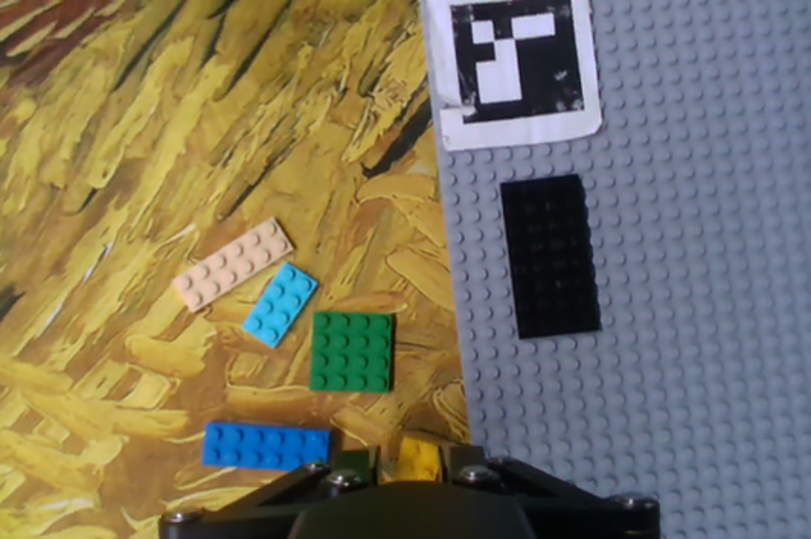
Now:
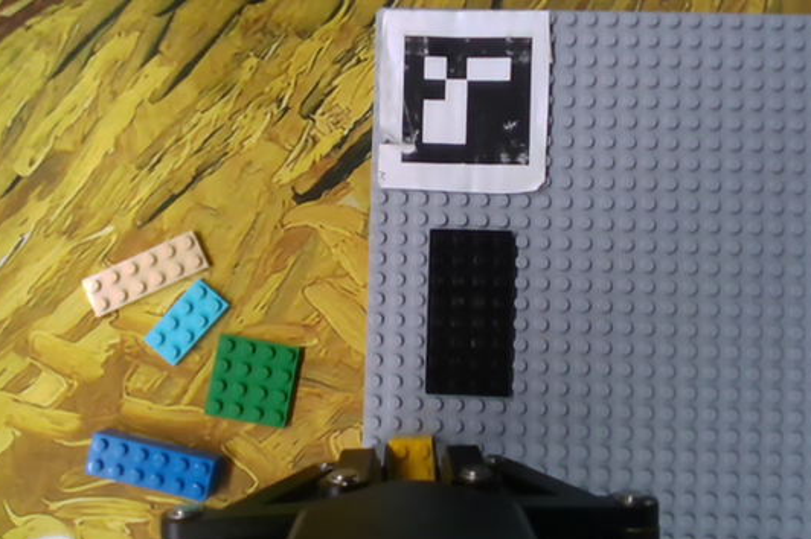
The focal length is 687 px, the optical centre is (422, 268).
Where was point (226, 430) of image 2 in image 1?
[332, 402]
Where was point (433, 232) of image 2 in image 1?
[503, 186]
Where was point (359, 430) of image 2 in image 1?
[459, 384]
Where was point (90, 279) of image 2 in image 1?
[180, 277]
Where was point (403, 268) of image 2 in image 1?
[479, 224]
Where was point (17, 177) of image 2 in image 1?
[92, 190]
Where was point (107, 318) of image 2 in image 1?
[201, 313]
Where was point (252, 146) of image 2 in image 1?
[317, 130]
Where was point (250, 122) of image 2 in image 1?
[313, 107]
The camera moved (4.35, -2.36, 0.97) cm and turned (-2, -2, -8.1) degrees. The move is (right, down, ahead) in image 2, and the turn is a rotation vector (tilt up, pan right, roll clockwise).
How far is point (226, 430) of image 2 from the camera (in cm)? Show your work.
Match in image 1: (332, 402)
Lens distortion: small
Corrected for the turn = (332, 402) rotated by (2, 2, 8.1) degrees = (341, 365)
Disparity in x = 341 - 226 = 115 px
Pixels from centre = 341 - 422 = -81 px
Depth = (focal length × move right - pixels from centre × move ahead) / disparity = (687 × 4.35 - (-81) × 0.97) / 115 = (2988.45 - (-78.57)) / 115 = 3067.02 / 115 = 26.7 cm
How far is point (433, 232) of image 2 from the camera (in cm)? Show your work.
Match in image 1: (503, 186)
Lens distortion: small
Corrected for the turn = (503, 186) rotated by (2, 2, 8.1) degrees = (540, 175)
Disparity in x = 540 - 433 = 107 px
Pixels from centre = 540 - 422 = 118 px
Depth = (focal length × move right - pixels from centre × move ahead) / disparity = (687 × 4.35 - 118 × 0.97) / 107 = (2988.45 - 114.46) / 107 = 2873.99 / 107 = 26.9 cm
